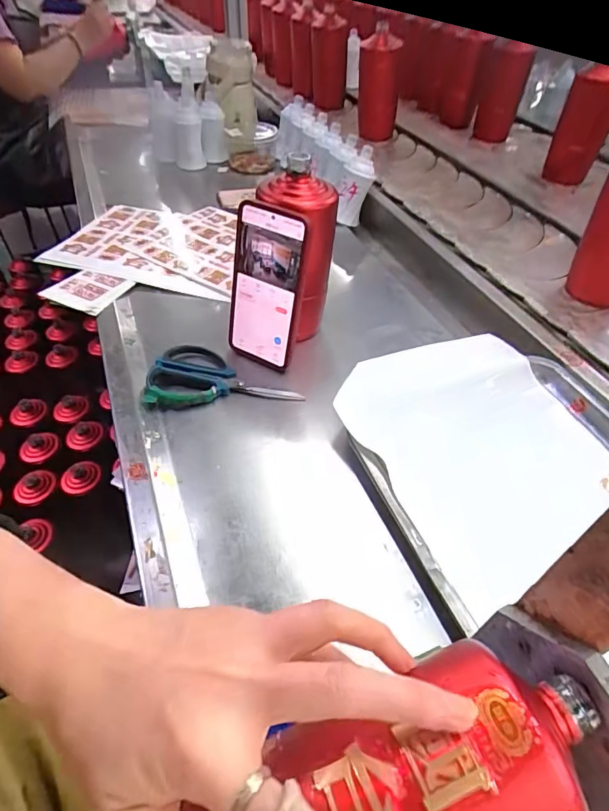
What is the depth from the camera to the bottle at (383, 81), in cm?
103.8
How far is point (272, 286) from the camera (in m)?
0.49
